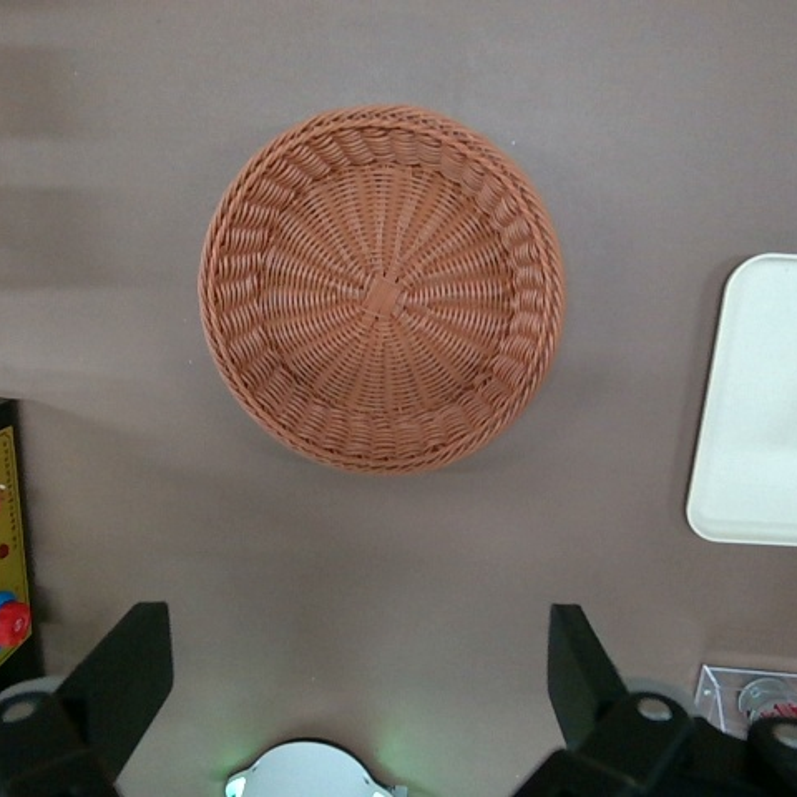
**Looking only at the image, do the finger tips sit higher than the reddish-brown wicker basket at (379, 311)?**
no

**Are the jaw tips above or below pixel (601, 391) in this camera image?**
below

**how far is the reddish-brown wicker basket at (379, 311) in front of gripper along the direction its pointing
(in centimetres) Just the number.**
41.4

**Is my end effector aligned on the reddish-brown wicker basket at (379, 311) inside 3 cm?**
no

